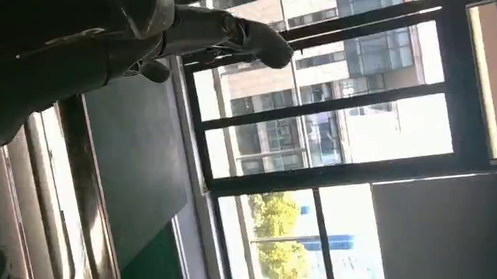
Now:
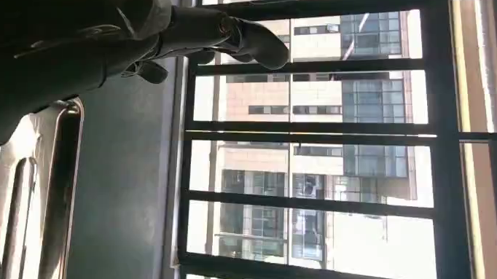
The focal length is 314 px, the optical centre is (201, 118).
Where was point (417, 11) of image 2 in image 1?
out of view
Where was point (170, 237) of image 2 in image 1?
[195, 171]
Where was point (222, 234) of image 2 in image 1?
[243, 157]
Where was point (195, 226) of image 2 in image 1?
[216, 155]
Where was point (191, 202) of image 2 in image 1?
[206, 133]
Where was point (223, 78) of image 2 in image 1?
[209, 4]
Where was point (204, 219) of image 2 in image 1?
[223, 147]
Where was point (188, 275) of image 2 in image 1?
[219, 198]
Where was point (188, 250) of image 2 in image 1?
[214, 177]
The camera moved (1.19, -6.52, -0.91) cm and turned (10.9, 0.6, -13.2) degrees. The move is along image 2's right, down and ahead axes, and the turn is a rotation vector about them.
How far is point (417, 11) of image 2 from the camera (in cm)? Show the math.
Match in image 1: out of view, so can't triangulate
Depth by eye ≈ 180.6 cm
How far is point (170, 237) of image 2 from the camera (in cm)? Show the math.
Match in image 1: (195, 171)
Lens distortion: small
Corrected for the turn = (195, 171) rotated by (-10.9, -0.6, 13.2) degrees = (172, 231)
Disparity in y = 231 - 237 = -6 px, too small to triangulate
Depth by eye ≈ 197.3 cm
